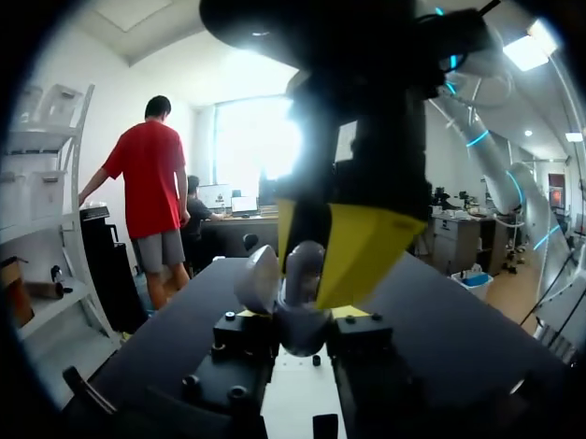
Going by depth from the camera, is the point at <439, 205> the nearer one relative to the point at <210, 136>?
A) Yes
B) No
A
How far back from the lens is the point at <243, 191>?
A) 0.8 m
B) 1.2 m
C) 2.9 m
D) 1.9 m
C
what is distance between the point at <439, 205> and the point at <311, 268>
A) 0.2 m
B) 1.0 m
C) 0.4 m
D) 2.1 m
D
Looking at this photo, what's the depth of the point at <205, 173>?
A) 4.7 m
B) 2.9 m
B
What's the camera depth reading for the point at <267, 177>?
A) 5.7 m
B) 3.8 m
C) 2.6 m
C
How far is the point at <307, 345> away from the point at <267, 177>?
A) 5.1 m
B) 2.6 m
B
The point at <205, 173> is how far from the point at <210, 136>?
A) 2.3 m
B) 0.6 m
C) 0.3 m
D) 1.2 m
B
